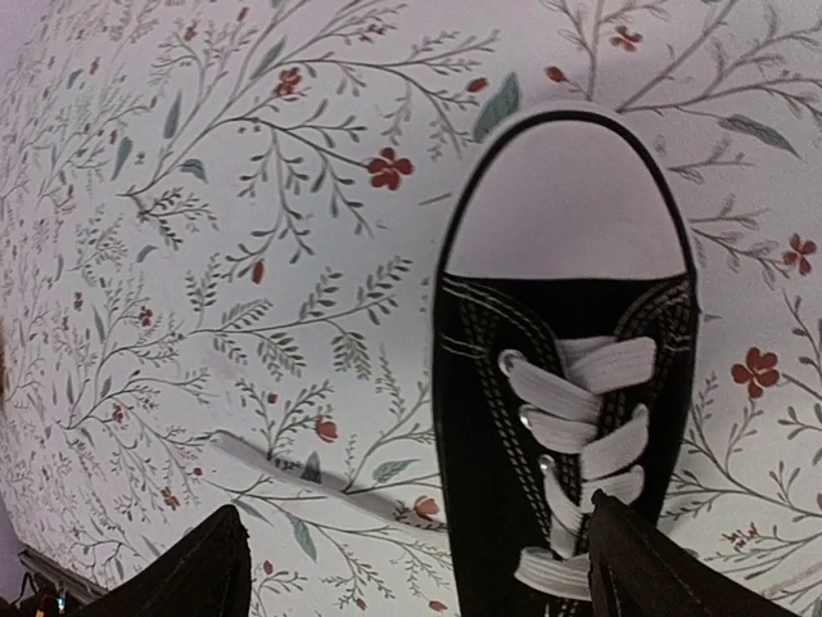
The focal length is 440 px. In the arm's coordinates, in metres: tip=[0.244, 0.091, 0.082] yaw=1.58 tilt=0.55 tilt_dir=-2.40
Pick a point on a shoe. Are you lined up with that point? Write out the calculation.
Shoe: at (567, 314)
Spot straight below the gripper: (465, 468)
Offset right in the image ≈ 0.029 m
Offset up in the image ≈ 0.049 m
Image right, in the arm's axes = (cos(yaw), sin(yaw)) = (cos(1.58), sin(1.58)) = (-0.009, 1.000)
Image up, in the arm's axes = (-sin(yaw), cos(yaw)) = (-1.000, -0.009)
Move = offset right × image right + offset up × image up = 0.029 × (-0.009, 1.000) + 0.049 × (-1.000, -0.009) = (-0.049, 0.029) m
New position = tip + move = (0.244, 0.091) + (-0.049, 0.029) = (0.195, 0.120) m
Distance to move = √((-0.049)² + 0.029²) = 0.057 m
Lined up (within 0.02 m)? 0.057 ≥ 0.02, so no
